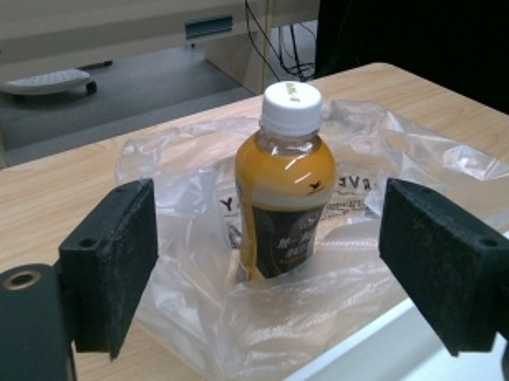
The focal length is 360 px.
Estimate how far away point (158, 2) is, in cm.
130.2
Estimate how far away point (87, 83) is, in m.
1.79
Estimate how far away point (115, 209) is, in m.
0.08
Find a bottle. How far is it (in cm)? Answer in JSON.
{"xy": [286, 183], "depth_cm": 18.7}
